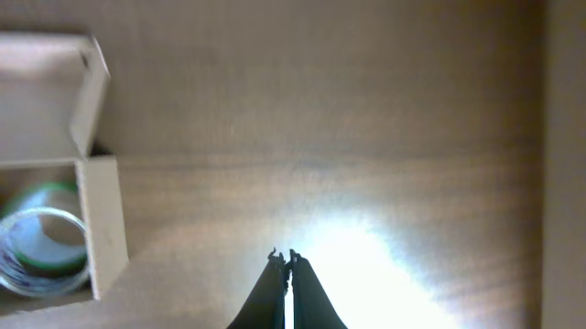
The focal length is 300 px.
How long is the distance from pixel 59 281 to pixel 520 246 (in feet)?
2.304

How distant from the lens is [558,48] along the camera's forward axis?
0.508 metres

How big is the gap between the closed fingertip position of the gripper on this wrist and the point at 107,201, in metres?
0.302

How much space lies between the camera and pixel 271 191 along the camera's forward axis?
0.416 metres

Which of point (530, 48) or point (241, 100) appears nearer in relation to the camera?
point (241, 100)

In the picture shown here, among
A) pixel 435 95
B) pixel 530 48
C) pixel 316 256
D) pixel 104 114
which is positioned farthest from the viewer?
pixel 530 48

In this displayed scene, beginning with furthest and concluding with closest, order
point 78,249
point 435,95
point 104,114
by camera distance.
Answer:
point 435,95 > point 104,114 > point 78,249

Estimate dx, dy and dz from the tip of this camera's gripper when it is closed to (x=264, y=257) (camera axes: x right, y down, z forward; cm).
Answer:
(-3.6, 9.7, 32.4)

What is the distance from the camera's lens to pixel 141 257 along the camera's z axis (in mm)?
379

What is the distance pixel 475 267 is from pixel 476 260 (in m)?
0.011

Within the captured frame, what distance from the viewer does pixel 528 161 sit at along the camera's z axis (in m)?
0.533

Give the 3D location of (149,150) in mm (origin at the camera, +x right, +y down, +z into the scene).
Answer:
(-177, -17, 374)

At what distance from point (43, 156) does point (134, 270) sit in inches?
7.31

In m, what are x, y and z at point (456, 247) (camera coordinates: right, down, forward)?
(0.284, 0.142, 0.504)

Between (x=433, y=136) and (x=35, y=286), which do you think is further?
(x=433, y=136)

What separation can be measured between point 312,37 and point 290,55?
0.137ft

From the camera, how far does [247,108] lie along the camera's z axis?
402 mm

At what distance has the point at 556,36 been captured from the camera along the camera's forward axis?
20.01 inches

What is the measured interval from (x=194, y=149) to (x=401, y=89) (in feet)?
1.051

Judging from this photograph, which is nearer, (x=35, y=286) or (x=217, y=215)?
(x=35, y=286)

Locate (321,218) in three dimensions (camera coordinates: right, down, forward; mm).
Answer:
(47, 81, 438)

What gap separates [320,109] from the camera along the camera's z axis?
42.8cm

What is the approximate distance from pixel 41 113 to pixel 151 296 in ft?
0.821

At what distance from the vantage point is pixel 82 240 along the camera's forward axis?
354mm

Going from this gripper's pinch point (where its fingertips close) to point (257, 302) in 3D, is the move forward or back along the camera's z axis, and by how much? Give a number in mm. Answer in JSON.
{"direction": "back", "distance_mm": 29}

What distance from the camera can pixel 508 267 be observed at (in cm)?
53.7

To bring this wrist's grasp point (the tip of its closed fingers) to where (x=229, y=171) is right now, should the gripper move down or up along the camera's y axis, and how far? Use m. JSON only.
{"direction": "up", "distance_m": 0.025}
